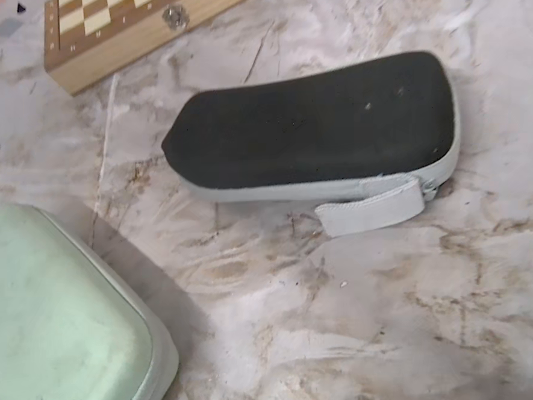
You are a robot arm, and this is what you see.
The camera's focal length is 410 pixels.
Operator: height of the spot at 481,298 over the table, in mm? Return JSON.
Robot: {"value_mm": 0}
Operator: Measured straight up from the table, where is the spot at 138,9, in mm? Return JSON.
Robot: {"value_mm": 31}
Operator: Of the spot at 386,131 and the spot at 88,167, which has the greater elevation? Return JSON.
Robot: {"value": "spot at 386,131"}
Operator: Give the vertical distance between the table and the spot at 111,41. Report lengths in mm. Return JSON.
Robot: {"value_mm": 26}
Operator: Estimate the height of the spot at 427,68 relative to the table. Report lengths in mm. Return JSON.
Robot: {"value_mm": 43}
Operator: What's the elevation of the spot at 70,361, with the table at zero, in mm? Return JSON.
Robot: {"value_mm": 40}
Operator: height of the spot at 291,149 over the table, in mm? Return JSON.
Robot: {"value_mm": 43}
